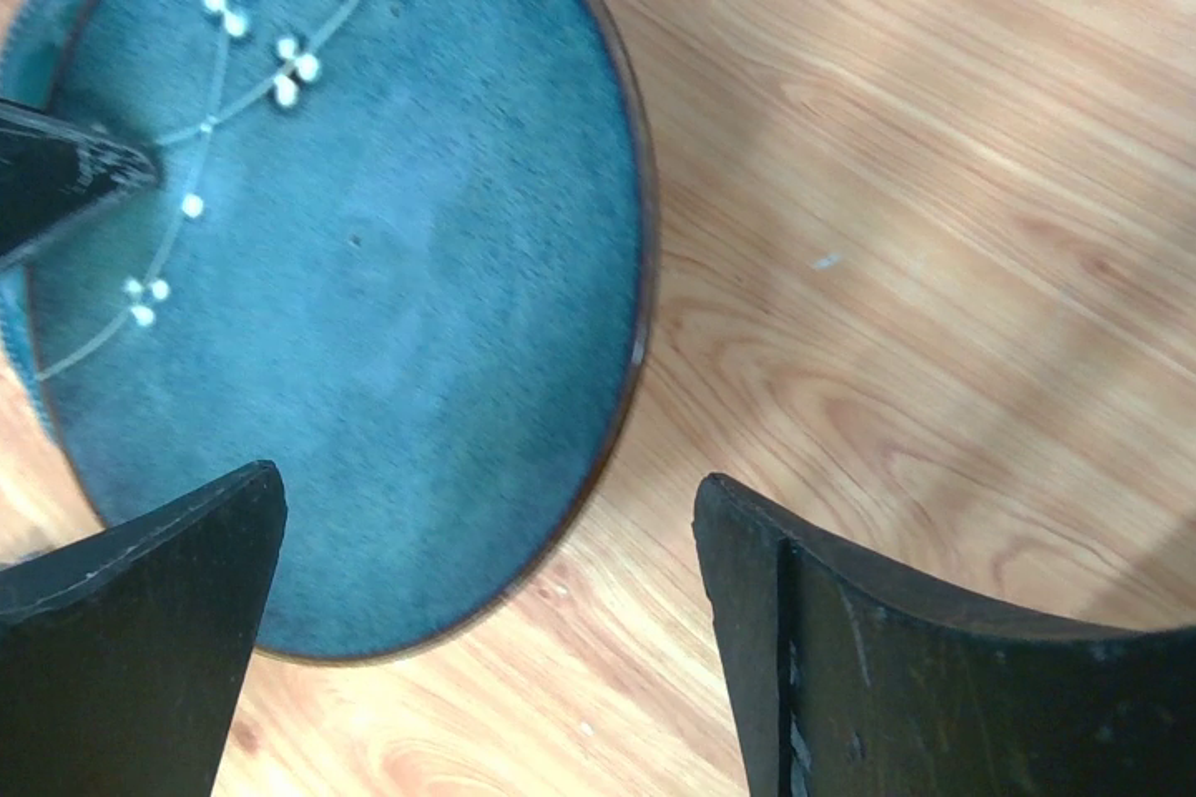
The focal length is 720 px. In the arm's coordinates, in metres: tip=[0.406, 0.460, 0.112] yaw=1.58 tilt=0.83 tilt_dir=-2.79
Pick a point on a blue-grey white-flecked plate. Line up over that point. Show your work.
Blue-grey white-flecked plate: at (382, 339)
Spot straight below the gripper: (512, 465)
Error right in the image ≈ -0.044 m
Error up in the image ≈ 0.028 m
Image right, in the arm's axes = (cos(yaw), sin(yaw)) = (cos(1.58), sin(1.58)) = (-0.009, 1.000)
Image up, in the arm's axes = (-sin(yaw), cos(yaw)) = (-1.000, -0.009)
Move = error right · image right + error up · image up = -0.044 · (-0.009, 1.000) + 0.028 · (-1.000, -0.009) = (-0.028, -0.044) m
Target = tip + move = (0.406, 0.460) + (-0.028, -0.044) = (0.378, 0.416) m
Distance to move = √((-0.028)² + (-0.044)²) = 0.052 m
Lined up before the move (within 0.02 m)? 0.052 ≥ 0.02, so no
